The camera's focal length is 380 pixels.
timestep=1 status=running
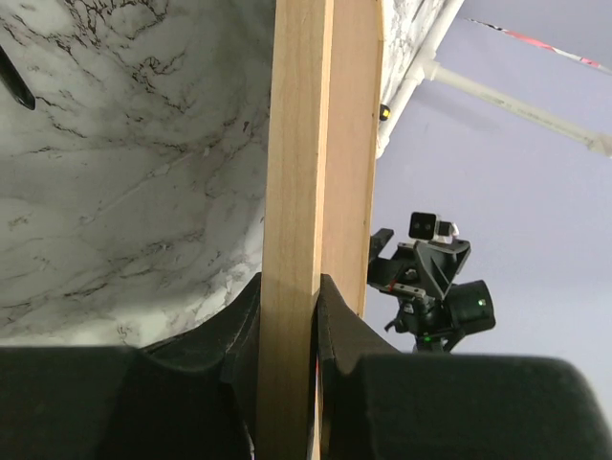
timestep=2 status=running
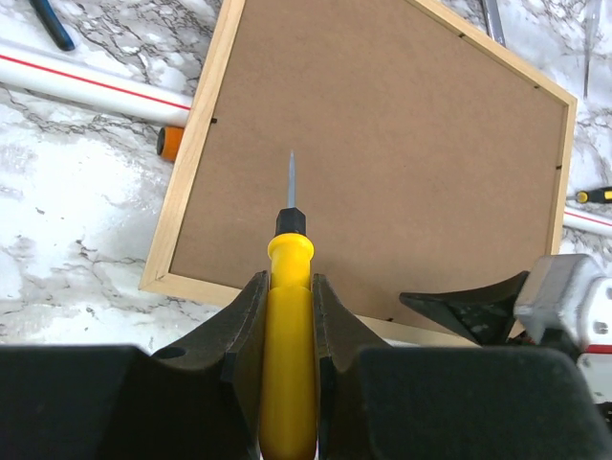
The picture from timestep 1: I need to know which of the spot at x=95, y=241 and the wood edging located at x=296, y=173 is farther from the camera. The spot at x=95, y=241
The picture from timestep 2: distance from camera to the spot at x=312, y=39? Approx. 31.2cm
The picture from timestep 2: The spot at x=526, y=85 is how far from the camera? Approx. 42.1cm
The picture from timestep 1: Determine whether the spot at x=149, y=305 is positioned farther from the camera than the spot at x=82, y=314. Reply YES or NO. YES
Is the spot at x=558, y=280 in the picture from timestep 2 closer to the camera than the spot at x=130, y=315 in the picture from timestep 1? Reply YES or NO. YES
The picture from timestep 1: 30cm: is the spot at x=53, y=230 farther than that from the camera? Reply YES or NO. NO
